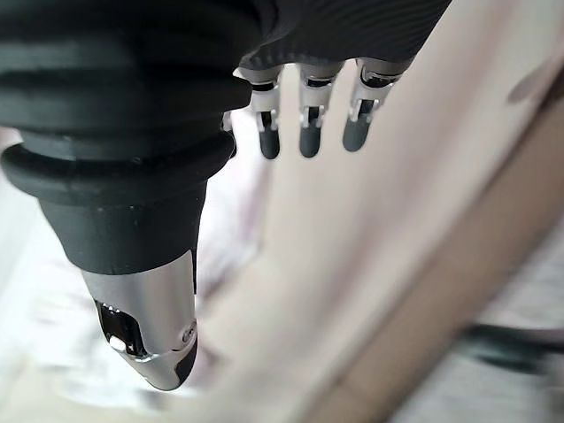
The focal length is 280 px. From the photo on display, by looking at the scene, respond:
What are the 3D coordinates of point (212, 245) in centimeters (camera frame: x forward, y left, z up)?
(34.1, 8.6, -4.2)

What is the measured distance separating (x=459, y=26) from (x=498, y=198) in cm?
21.0

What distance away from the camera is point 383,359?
0.382 metres

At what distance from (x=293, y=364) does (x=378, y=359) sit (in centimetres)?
12.9

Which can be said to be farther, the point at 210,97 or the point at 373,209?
the point at 373,209

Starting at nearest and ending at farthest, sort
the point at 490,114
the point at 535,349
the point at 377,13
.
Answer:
the point at 377,13 < the point at 490,114 < the point at 535,349

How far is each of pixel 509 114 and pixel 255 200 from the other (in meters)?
0.292

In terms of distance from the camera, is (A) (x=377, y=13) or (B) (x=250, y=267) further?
(B) (x=250, y=267)

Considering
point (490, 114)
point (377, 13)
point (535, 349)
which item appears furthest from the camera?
point (535, 349)

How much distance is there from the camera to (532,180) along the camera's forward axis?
0.368 meters

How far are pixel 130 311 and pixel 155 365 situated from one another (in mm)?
26

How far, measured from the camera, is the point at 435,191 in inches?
12.97

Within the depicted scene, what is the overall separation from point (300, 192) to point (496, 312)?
0.489 m

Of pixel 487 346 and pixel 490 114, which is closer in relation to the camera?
pixel 490 114

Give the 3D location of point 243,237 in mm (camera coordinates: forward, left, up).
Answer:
(335, 47, -32)

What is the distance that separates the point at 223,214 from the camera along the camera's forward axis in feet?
1.118

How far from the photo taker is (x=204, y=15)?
0.162 feet

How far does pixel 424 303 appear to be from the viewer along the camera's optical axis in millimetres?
379

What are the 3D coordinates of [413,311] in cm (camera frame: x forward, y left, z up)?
(38.0, -17.6, -13.4)

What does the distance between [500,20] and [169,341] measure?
400 mm

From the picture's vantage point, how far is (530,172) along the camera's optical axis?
14.52 inches

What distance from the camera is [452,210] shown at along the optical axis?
344 mm

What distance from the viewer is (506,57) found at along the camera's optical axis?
30.1cm
